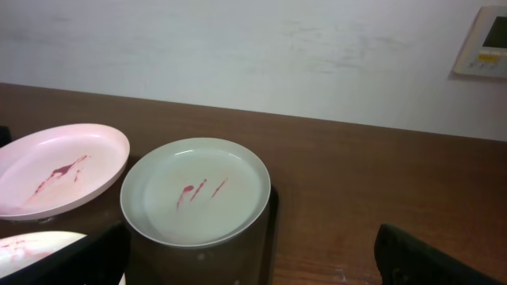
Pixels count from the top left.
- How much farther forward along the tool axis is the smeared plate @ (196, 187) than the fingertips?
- 22.2 centimeters.
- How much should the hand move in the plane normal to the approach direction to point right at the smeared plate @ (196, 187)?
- Left 7.7 centimeters, then down 13.2 centimeters.
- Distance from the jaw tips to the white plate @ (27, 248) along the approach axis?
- 11.2 centimeters.
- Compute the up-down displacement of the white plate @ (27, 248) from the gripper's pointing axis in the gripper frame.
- Down 13.0 centimeters.
